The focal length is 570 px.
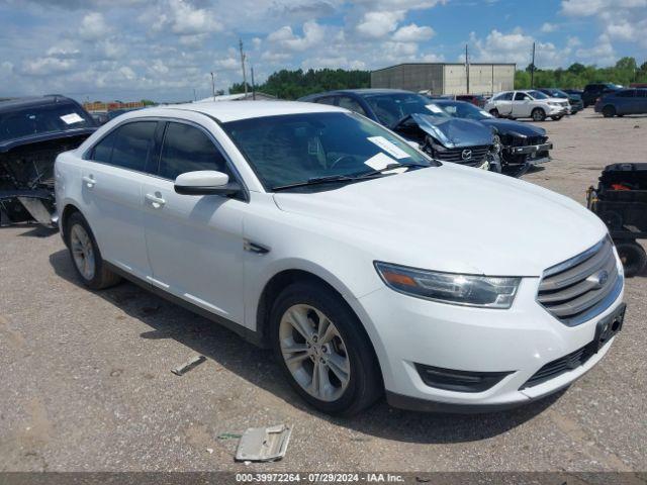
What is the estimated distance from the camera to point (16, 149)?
805 cm

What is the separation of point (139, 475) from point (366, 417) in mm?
1199

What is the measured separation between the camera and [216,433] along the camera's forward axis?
10.1 feet

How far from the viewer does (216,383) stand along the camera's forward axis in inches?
141

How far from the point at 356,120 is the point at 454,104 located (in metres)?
8.49

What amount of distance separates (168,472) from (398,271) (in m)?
1.48

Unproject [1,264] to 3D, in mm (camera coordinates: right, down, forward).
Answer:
(-3720, 251, 6605)

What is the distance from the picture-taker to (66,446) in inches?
119

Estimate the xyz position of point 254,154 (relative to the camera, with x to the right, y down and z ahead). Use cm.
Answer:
(-44, -56, 360)

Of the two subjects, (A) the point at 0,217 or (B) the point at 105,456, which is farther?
(A) the point at 0,217

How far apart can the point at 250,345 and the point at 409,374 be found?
168cm

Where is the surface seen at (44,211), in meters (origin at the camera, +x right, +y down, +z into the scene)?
(-3.83, -0.42, 7.87)

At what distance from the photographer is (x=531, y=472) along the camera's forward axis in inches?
104

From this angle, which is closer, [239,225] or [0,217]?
[239,225]

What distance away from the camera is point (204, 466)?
2809 mm

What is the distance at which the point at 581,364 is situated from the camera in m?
2.86

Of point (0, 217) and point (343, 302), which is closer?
point (343, 302)

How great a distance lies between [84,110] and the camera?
32.0 feet

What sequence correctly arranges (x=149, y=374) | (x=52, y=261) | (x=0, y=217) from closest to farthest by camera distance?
1. (x=149, y=374)
2. (x=52, y=261)
3. (x=0, y=217)

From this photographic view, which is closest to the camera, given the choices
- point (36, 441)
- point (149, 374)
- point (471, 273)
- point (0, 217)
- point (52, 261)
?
point (471, 273)

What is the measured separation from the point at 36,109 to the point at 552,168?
998 cm

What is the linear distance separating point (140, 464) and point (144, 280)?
1760 mm

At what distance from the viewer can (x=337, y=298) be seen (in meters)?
2.87
